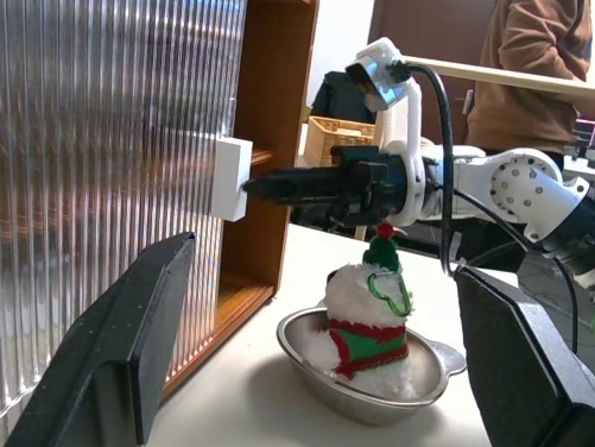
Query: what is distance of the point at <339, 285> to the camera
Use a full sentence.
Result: From the viewpoint of this photo, the point at <339, 285> is 35.6 centimetres away.
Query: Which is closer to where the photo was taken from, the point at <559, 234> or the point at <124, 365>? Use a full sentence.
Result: Comparing the point at <559, 234> and the point at <124, 365>, the smaller distance from the camera belongs to the point at <124, 365>.
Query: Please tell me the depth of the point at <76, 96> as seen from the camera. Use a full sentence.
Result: The camera is separated from the point at <76, 96> by 19.0 centimetres.
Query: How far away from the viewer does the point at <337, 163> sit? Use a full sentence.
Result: The depth of the point at <337, 163> is 36.6 centimetres.
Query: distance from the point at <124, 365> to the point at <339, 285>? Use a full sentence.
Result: The distance from the point at <124, 365> to the point at <339, 285> is 29.7 centimetres.
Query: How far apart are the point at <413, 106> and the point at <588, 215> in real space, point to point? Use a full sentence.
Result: The distance separating the point at <413, 106> and the point at <588, 215> is roughly 15.3 centimetres.
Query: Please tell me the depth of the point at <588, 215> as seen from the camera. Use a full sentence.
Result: The point at <588, 215> is at a depth of 34.3 centimetres.
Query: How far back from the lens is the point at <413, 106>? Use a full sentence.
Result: The distance from the camera to the point at <413, 106> comes out to 34.4 centimetres.
